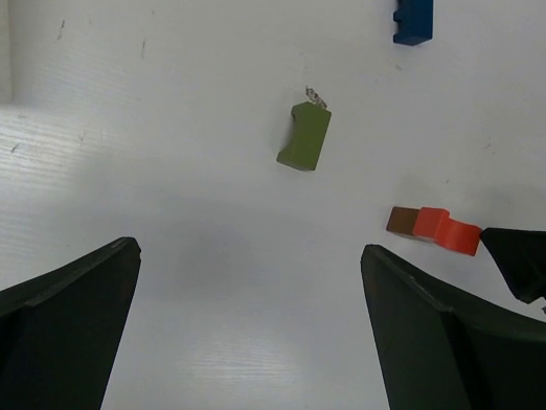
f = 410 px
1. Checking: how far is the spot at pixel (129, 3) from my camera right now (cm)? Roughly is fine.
34 centimeters
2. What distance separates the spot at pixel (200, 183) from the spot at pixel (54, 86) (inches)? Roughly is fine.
6 inches
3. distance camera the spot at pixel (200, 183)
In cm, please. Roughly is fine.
38 centimeters
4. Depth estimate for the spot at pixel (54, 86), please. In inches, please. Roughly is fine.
13 inches
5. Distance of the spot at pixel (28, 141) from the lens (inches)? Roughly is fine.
13 inches
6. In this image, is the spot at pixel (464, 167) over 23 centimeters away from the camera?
Yes
